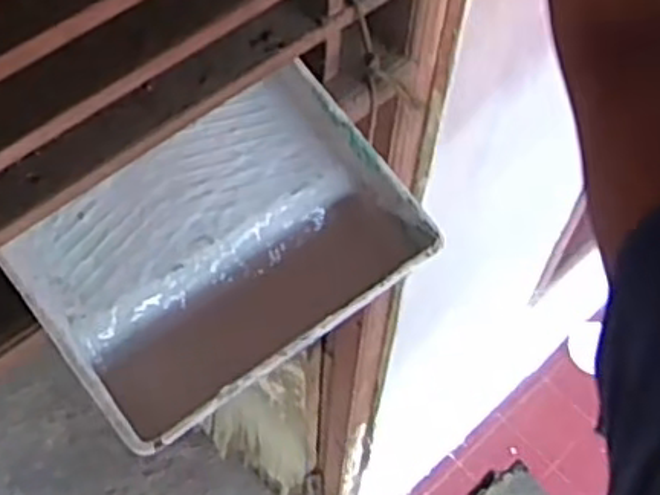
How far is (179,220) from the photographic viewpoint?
72.8 cm

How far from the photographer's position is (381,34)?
82.3 centimetres

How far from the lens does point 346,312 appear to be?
66.4cm

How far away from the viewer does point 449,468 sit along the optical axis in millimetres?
2725

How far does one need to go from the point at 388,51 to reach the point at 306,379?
0.973m

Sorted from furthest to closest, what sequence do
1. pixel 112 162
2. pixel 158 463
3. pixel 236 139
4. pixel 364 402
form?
pixel 158 463 > pixel 364 402 > pixel 236 139 > pixel 112 162

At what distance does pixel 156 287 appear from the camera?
0.711 metres

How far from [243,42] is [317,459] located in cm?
150.3

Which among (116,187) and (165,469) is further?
(165,469)

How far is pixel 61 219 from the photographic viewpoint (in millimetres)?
710

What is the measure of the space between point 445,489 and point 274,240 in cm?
207.6

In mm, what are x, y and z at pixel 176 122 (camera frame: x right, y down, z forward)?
(-114, -93, 686)

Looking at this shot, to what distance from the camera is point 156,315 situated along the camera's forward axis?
0.708m

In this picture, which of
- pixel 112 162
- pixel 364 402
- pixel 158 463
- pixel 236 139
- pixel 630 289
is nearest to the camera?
pixel 630 289

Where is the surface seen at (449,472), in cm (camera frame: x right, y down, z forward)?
(35.8, 67.3, 271.8)

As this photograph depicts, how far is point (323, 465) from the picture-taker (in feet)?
6.814

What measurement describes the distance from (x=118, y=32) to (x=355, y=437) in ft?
4.232

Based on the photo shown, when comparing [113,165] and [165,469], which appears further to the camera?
[165,469]

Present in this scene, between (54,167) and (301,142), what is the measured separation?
0.688ft

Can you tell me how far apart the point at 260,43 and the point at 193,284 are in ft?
0.644

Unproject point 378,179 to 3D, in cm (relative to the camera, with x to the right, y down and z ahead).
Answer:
(3.9, -5.5, 73.3)

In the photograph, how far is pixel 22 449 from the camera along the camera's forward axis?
8.387 ft

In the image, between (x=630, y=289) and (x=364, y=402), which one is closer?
(x=630, y=289)
